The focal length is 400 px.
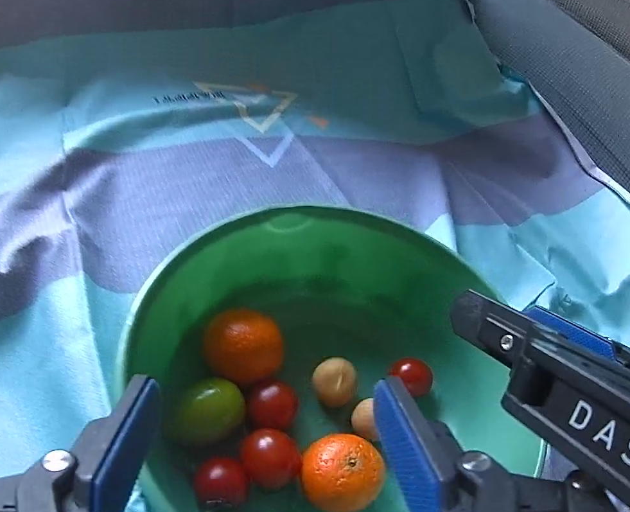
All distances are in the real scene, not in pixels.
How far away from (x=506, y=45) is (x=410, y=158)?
354 mm

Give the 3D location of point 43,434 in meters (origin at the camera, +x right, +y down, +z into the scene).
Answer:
(-0.148, 0.097, 0.163)

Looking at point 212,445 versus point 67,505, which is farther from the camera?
point 212,445

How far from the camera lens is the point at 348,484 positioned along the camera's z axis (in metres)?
0.162

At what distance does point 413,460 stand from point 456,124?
55.2cm

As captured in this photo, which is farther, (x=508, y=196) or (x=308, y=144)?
(x=508, y=196)

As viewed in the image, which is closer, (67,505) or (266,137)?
(67,505)

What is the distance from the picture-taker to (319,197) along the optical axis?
363 mm

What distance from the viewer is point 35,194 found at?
0.831 feet

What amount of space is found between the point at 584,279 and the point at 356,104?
38.5 cm

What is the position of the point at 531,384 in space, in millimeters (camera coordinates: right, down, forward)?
(54, 30, 82)

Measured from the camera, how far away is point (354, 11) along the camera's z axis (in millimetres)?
510

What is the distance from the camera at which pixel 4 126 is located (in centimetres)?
31.8

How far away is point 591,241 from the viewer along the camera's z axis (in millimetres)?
435

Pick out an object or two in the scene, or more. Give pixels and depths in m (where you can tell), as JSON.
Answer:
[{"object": "grey upholstered chair", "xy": [623, 54]}, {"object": "green bowl", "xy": [205, 273], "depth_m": 0.207}, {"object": "green tomato", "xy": [207, 409], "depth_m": 0.180}]

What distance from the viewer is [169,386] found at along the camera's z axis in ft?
0.618

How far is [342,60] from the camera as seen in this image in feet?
1.728

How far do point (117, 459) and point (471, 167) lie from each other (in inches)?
21.81
